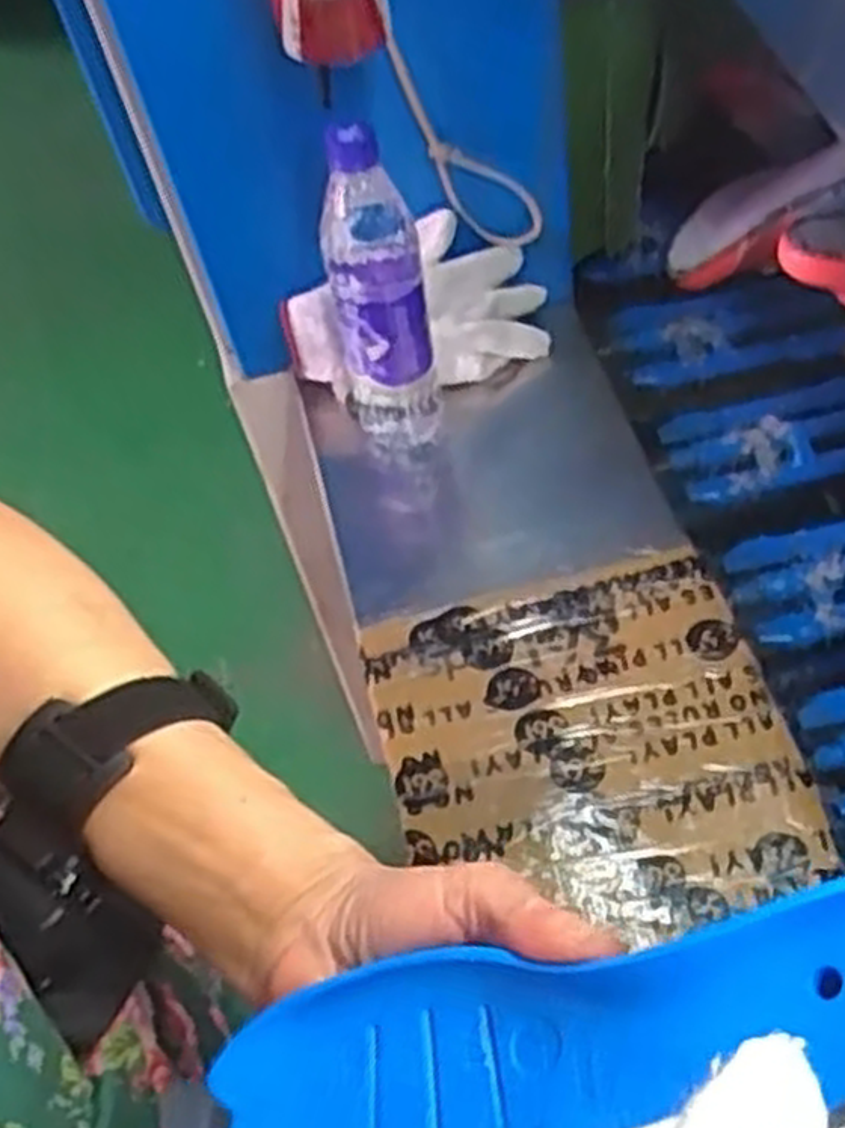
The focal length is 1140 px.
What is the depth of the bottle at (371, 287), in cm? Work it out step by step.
Edge pixels: (350, 122), (401, 449)
Physical size ≈ 22.6 cm
Size in pixels = √((401 − 350)² + (449 − 122)²) = 331 px
Depth = focal length × physical size / size in pixels = 1140 × 22.6 / 331 = 77.8 cm
